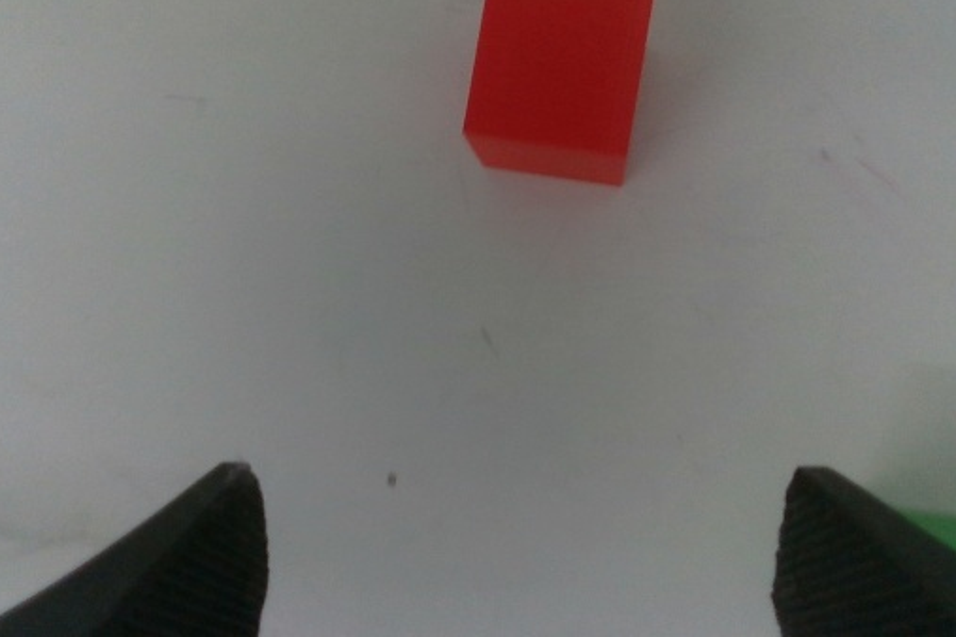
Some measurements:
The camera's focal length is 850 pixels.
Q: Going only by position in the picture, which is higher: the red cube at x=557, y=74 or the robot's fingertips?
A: the red cube at x=557, y=74
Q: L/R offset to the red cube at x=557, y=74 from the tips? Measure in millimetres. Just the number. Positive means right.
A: 17
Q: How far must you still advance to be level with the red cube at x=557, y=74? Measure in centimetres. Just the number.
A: 15.2
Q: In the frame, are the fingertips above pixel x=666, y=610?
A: yes
